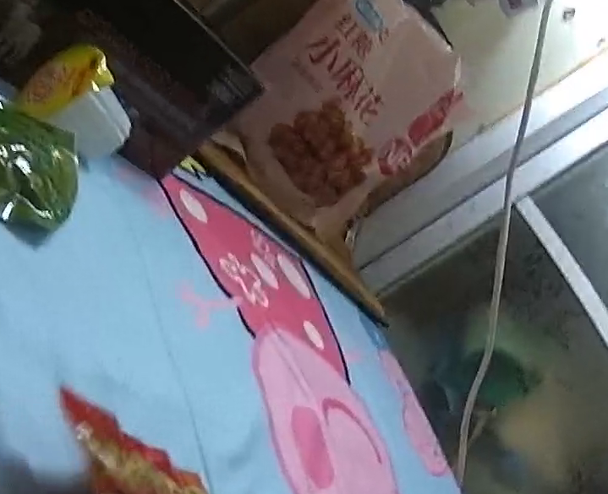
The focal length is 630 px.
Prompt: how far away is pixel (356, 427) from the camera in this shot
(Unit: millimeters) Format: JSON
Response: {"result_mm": 390}

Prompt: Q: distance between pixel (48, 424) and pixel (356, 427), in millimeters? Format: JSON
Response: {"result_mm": 264}

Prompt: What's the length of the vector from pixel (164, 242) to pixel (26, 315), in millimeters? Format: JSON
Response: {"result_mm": 131}

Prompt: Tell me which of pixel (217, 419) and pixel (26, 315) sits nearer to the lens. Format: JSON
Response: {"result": "pixel (26, 315)"}

